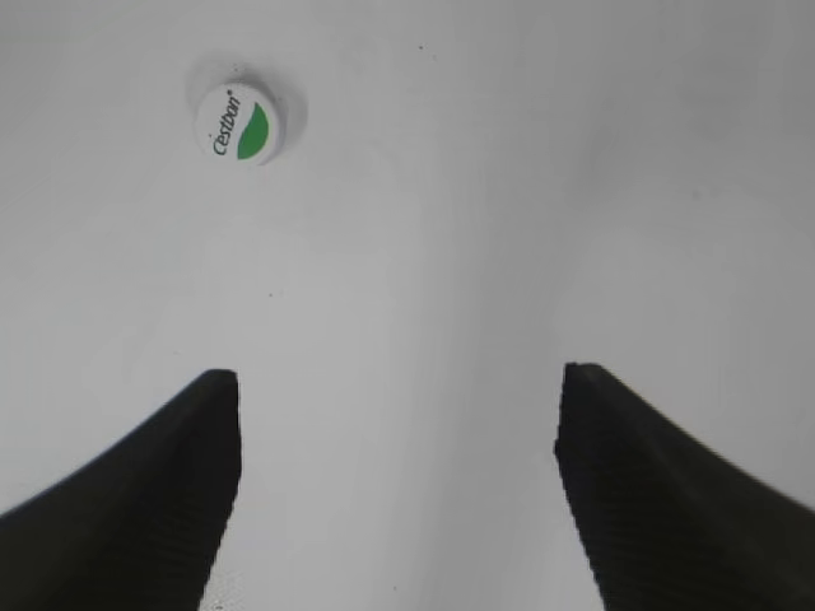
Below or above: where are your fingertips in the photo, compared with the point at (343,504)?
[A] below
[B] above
[B] above
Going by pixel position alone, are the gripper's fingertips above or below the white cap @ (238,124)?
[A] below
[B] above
[A] below
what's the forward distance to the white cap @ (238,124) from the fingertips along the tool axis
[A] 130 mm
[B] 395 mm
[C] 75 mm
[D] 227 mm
[A] 130 mm
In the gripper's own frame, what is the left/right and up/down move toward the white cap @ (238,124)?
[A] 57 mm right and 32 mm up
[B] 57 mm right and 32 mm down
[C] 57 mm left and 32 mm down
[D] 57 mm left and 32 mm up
[D] 57 mm left and 32 mm up
